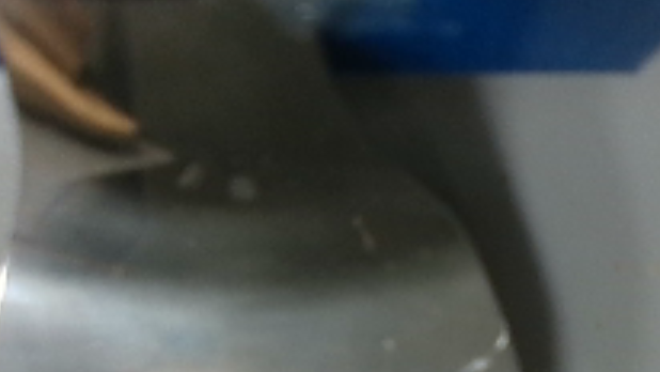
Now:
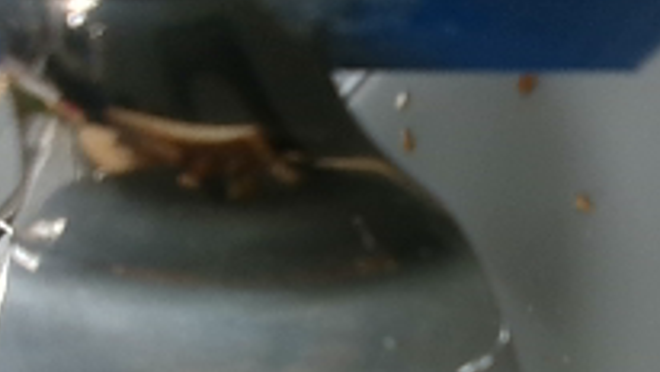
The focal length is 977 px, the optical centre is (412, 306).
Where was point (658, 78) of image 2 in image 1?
out of view
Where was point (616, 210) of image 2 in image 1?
out of view
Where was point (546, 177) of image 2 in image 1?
out of view
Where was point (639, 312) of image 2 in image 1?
out of view
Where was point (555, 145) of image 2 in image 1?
out of view
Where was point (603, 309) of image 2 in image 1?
out of view
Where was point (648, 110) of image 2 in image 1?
out of view
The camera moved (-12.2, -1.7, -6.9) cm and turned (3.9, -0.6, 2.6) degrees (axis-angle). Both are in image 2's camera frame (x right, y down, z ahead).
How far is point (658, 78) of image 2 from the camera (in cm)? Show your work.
In image 1: out of view, so can't triangulate
Depth by eye ≈ 13.0 cm
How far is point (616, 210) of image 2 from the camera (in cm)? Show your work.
In image 1: out of view, so can't triangulate
Depth by eye ≈ 13.6 cm
